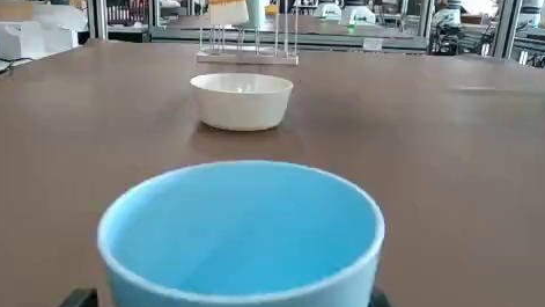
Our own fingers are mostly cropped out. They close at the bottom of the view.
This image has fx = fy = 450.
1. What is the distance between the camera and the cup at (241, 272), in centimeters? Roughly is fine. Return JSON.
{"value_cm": 16}
